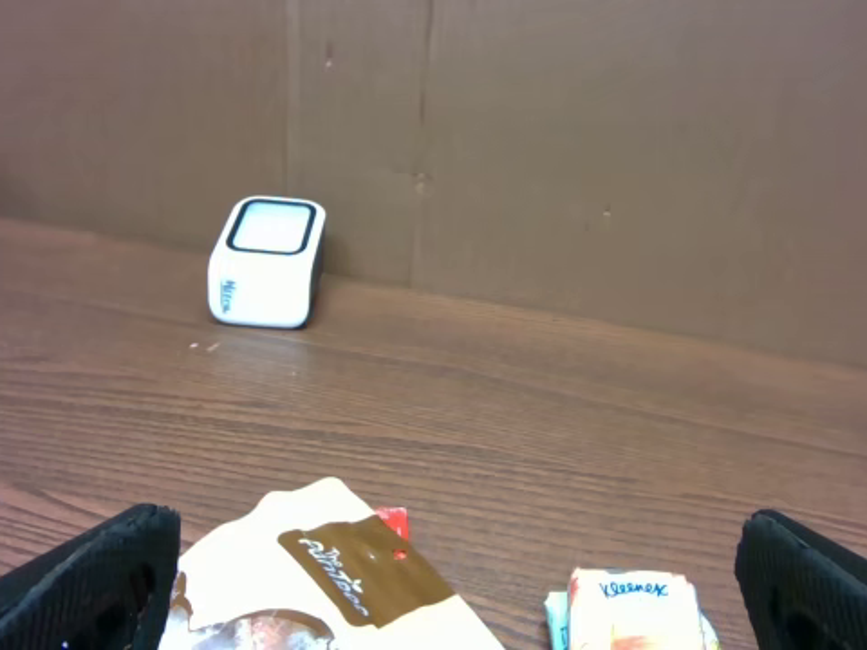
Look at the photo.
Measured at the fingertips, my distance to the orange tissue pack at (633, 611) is 174 mm.
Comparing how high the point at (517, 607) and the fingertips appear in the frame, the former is lower.
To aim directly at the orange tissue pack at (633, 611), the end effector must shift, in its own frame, down.
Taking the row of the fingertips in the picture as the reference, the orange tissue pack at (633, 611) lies below it.
